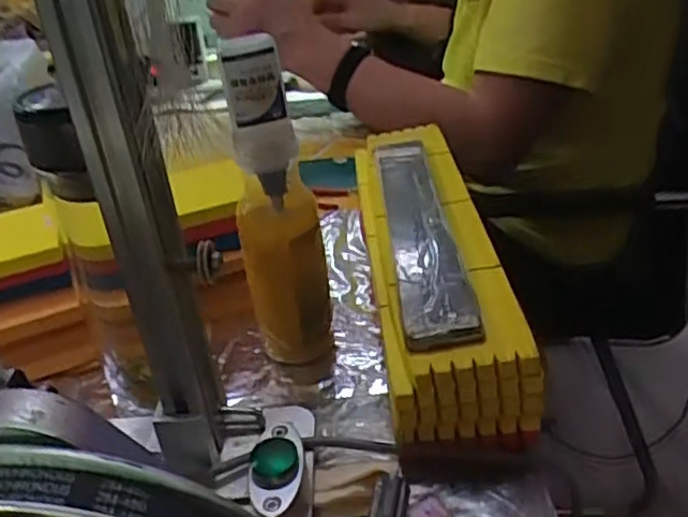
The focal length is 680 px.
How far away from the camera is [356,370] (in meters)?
0.472

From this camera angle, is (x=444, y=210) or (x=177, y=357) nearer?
(x=177, y=357)

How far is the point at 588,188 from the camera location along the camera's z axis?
0.950m

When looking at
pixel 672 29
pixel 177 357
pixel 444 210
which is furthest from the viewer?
pixel 672 29

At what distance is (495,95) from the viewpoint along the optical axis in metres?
0.772

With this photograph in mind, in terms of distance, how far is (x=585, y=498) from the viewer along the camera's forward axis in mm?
1253

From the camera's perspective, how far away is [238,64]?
15.08 inches

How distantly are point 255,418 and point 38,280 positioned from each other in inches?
7.60

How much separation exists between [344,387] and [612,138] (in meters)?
0.582

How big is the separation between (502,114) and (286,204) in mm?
440

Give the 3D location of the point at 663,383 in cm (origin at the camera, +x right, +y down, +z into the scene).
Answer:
(79.3, 31.0, 168.7)

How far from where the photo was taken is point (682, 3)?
748 mm

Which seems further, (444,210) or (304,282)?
(444,210)

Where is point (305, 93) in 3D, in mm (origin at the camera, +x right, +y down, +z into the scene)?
(-56, -243, 1005)

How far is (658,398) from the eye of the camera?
170.6 cm

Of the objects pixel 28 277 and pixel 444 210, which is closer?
pixel 28 277

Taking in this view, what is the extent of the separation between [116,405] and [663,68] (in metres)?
0.715

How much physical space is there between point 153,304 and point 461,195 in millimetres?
281

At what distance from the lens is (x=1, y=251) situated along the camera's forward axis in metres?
0.519

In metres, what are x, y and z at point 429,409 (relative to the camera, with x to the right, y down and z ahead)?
(0.046, 0.082, 0.370)

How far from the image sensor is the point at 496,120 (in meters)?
0.791

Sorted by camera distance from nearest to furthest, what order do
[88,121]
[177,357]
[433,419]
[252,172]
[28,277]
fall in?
1. [88,121]
2. [177,357]
3. [433,419]
4. [252,172]
5. [28,277]

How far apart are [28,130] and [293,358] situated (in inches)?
8.87
